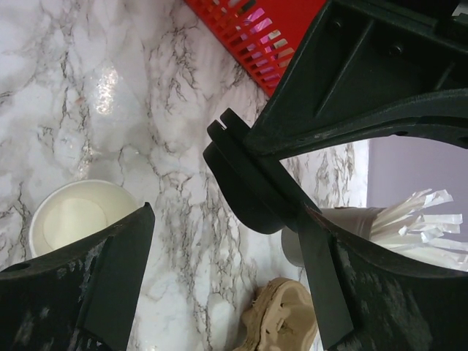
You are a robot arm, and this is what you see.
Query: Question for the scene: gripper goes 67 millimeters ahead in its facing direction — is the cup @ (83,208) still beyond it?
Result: yes
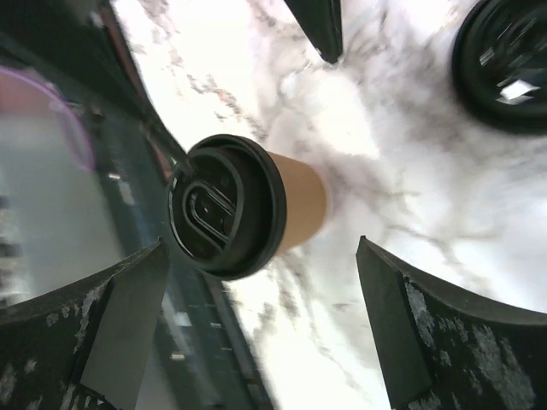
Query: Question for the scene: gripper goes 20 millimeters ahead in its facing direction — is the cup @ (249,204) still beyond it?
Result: yes
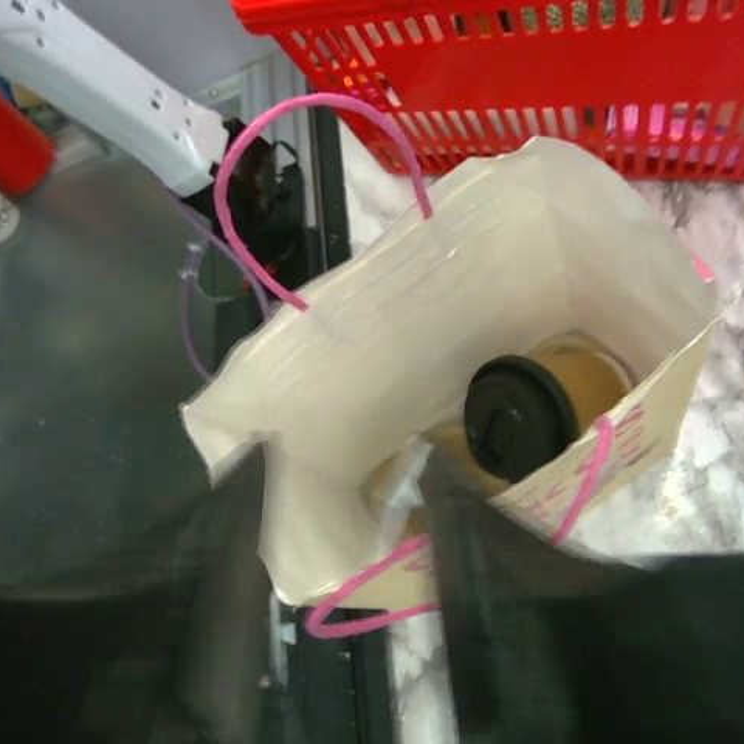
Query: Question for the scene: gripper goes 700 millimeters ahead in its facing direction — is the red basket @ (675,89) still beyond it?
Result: no
